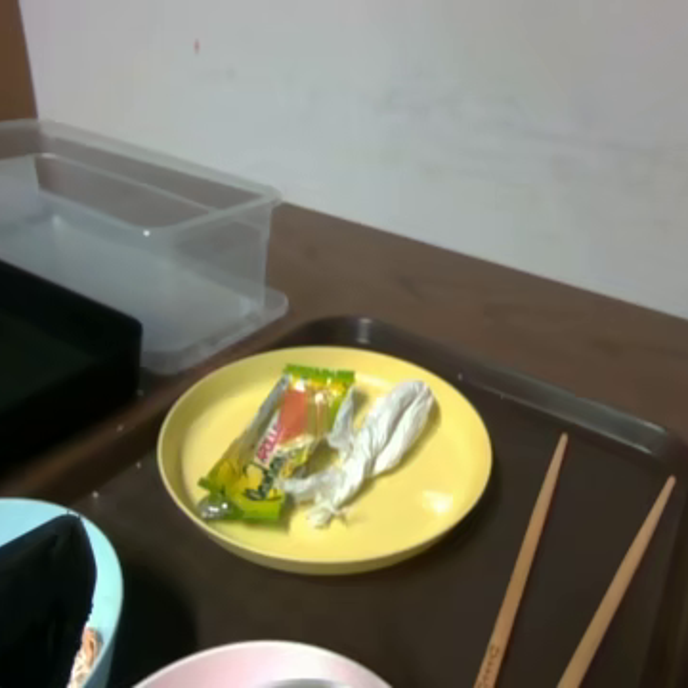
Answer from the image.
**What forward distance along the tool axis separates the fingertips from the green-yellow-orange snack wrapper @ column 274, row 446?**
Something like 0.230 metres.

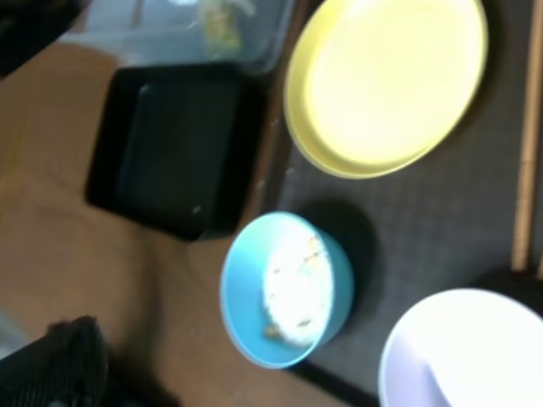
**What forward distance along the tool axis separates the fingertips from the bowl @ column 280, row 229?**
Something like 0.270 metres.

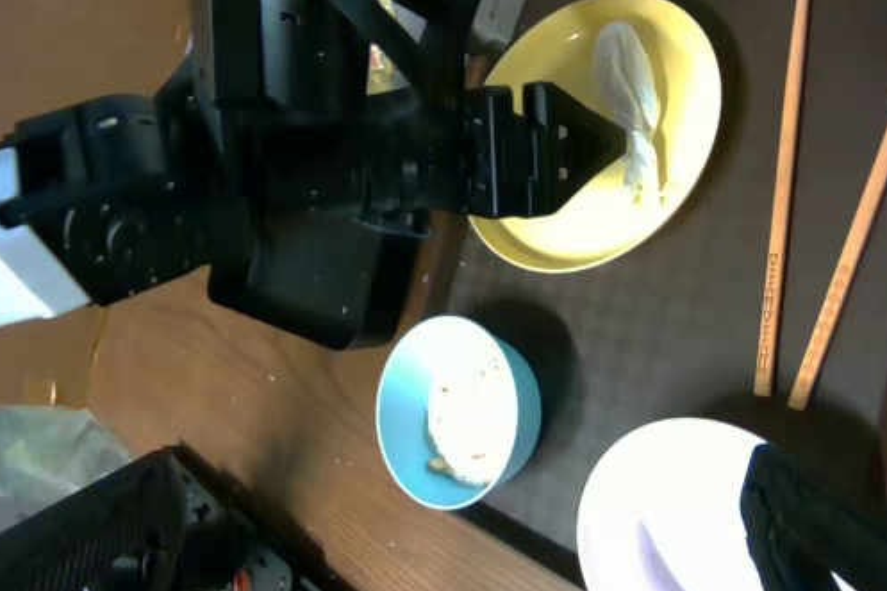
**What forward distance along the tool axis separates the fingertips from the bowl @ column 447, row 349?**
Something like 0.278 metres.

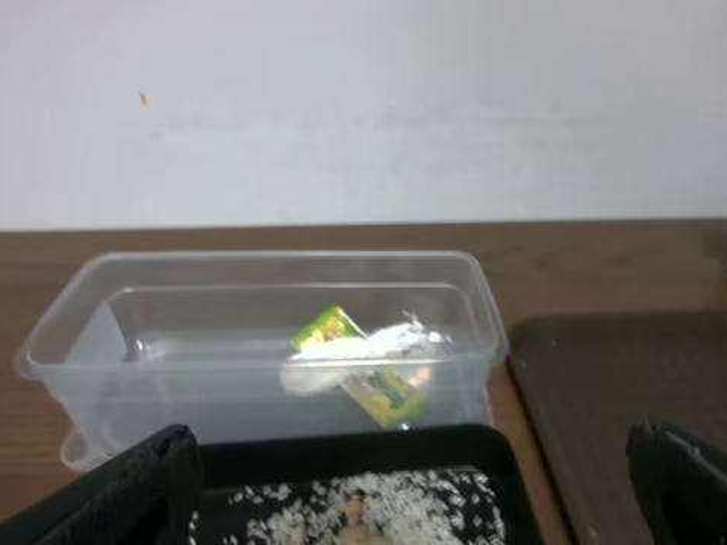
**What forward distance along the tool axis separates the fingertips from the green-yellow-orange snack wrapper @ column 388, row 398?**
Something like 0.196 metres.

